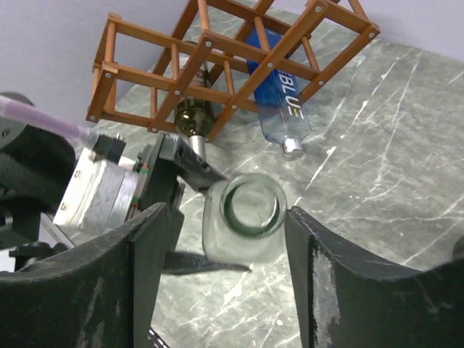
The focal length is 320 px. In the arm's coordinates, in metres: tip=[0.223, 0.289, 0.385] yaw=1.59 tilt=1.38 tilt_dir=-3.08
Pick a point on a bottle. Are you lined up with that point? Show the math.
Bottle: at (282, 112)
Where the gripper would land if lowered vertically: (297, 302)
Error right in the picture: about 0.008 m (measured in the arm's xy plane; from this camera angle, the point appears left of the landing spot)
Error up in the picture: about 0.268 m
Picture right, in the arm's axes = (cos(yaw), sin(yaw)) = (cos(1.59), sin(1.59)) = (-0.019, 1.000)
Picture up, in the arm's axes = (-sin(yaw), cos(yaw)) = (-1.000, -0.019)
Move = error right * picture right + error up * picture up = 0.008 * (-0.019, 1.000) + 0.268 * (-1.000, -0.019) = (-0.268, 0.003) m
New position = tip + move = (0.223, 0.289) + (-0.268, 0.003) = (-0.045, 0.292) m
Distance to move = sqrt((-0.268)^2 + 0.003^2) = 0.268 m
Lined up (within 0.02 m)? 0.268 >= 0.02, so no
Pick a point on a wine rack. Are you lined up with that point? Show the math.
Wine rack: at (222, 46)
Where the gripper would land if lowered vertically: (297, 302)
Error right in the picture: about -0.060 m
Error up in the picture: about 0.316 m
Picture right, in the arm's axes = (cos(yaw), sin(yaw)) = (cos(1.59), sin(1.59)) = (-0.019, 1.000)
Picture up, in the arm's axes = (-sin(yaw), cos(yaw)) = (-1.000, -0.019)
Move = error right * picture right + error up * picture up = -0.060 * (-0.019, 1.000) + 0.316 * (-1.000, -0.019) = (-0.315, -0.066) m
New position = tip + move = (0.223, 0.289) + (-0.315, -0.066) = (-0.092, 0.223) m
Distance to move = sqrt((-0.315)^2 + (-0.066)^2) = 0.322 m
Lined up (within 0.02 m)? 0.322 >= 0.02, so no
